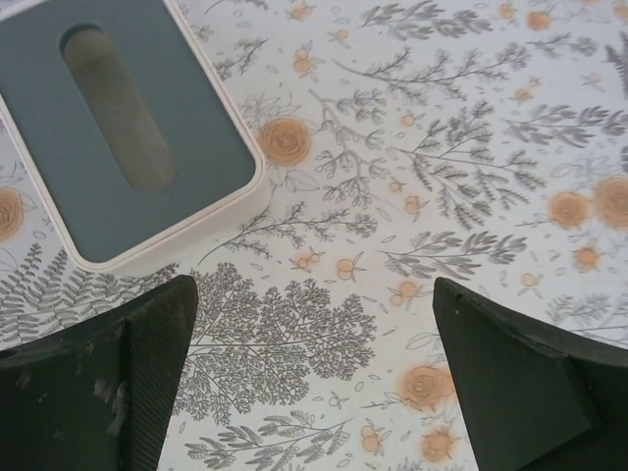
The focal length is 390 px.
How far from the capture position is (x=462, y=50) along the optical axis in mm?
309

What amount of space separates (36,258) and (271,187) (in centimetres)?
17.5

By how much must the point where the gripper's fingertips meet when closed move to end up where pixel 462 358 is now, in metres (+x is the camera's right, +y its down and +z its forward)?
(0.046, 0.019, -0.031)

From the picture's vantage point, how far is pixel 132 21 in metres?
0.239

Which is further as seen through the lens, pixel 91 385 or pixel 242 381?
pixel 242 381

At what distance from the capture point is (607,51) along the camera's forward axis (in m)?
0.313

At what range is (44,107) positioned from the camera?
0.228 meters

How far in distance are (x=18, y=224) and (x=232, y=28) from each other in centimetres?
21.9

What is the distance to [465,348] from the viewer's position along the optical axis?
0.377 ft

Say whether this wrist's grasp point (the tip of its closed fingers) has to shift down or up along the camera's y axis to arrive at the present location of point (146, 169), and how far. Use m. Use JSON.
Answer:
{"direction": "up", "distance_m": 0.058}

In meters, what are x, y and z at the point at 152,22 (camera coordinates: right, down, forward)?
(-0.099, -0.134, 0.239)

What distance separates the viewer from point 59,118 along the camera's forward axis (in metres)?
0.227

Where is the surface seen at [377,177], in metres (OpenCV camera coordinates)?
(0.051, -0.044, 0.289)

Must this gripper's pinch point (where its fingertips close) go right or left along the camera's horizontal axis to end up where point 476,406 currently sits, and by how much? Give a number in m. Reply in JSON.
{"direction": "right", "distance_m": 0.046}

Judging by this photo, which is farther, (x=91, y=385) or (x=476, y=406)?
(x=476, y=406)

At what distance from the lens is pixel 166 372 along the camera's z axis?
11.9 cm

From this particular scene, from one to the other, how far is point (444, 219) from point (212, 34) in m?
0.233

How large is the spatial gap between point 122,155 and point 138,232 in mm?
48

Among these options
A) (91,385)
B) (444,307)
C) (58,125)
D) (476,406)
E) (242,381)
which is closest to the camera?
(91,385)

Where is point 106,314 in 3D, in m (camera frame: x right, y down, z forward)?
(-0.055, 0.021, 0.103)

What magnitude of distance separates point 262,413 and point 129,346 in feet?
0.613

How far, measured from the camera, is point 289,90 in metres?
0.298

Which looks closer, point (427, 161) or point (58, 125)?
point (58, 125)

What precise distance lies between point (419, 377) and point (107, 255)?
21.5cm

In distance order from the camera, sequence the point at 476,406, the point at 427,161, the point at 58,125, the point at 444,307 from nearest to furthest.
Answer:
the point at 476,406 → the point at 444,307 → the point at 58,125 → the point at 427,161

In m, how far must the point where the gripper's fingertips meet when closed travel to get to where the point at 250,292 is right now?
0.132

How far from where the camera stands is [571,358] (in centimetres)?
7.0
